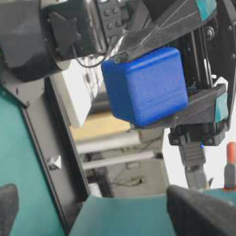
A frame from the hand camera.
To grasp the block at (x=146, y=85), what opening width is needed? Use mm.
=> 52 millimeters
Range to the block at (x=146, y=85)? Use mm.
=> Maybe 285 millimeters.
